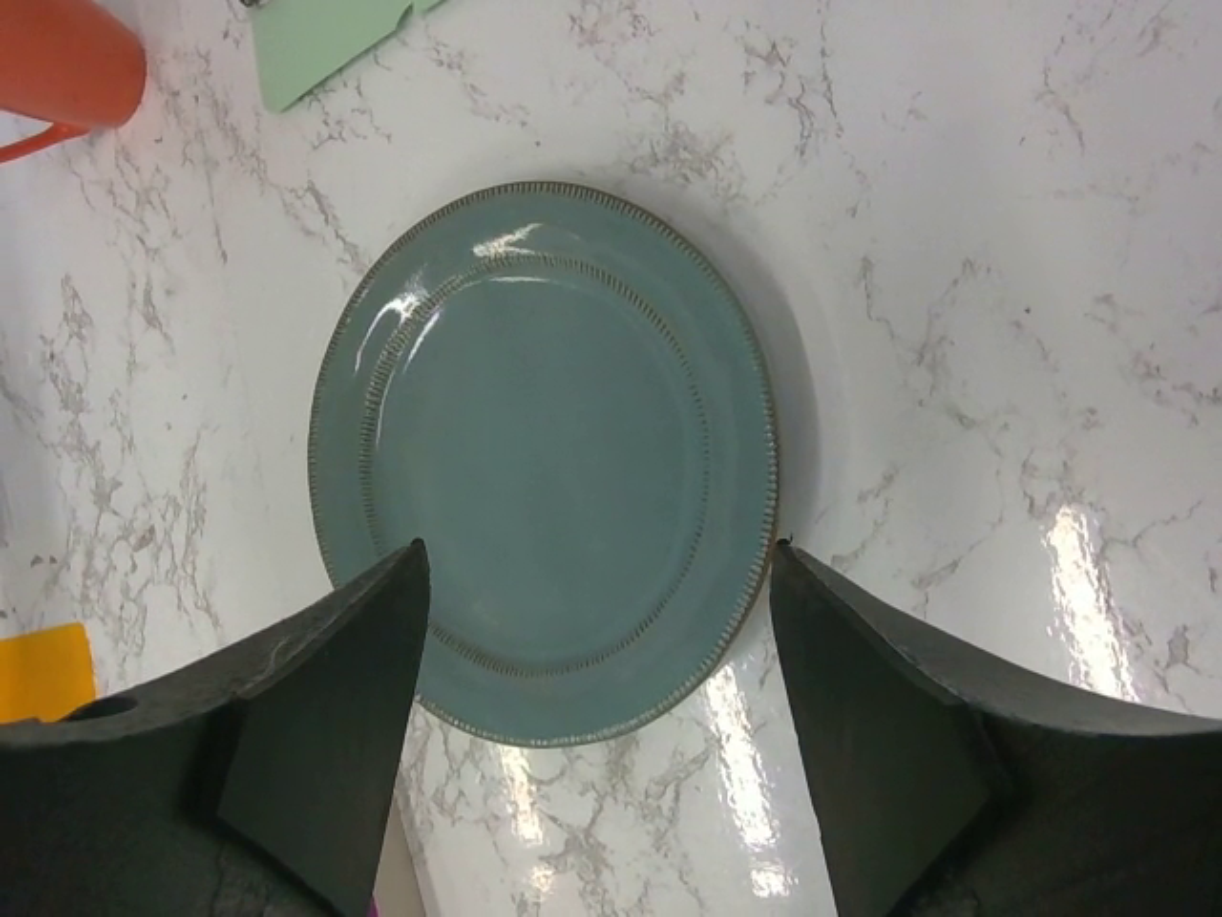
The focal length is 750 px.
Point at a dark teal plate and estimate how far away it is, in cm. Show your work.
Pixel: (545, 400)
Endpoints: (543, 182), (543, 744)
Size in pixels = 744 - 182 = 562 px
Physical size: about 21.7 cm
Distance = focal length * physical size / size in pixels = 750 * 21.7 / 562 = 29.0 cm
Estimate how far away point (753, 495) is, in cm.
25.1
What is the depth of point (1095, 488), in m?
0.220
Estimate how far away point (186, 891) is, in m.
0.068
